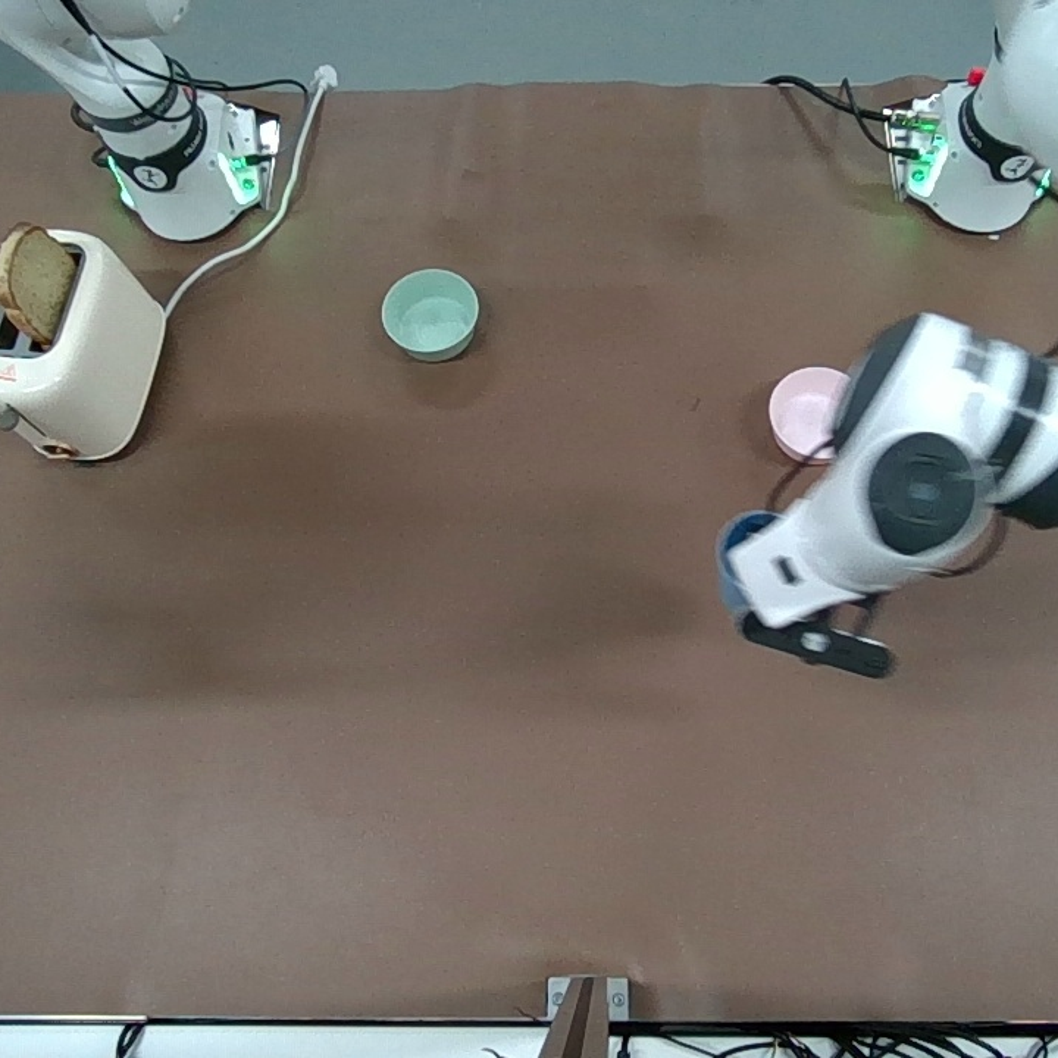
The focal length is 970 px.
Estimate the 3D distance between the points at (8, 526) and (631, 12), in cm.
208.2
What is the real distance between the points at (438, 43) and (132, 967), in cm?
226.8
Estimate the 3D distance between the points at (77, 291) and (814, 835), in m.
0.998
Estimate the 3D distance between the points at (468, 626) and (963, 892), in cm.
59.4
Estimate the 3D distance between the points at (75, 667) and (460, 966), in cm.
54.7
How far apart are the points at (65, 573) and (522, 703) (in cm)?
56.4
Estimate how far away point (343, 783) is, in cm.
104.8
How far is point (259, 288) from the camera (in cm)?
127.7
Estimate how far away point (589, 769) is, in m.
1.046
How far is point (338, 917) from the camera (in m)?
0.997
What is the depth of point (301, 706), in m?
1.080
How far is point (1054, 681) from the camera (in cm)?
107.1
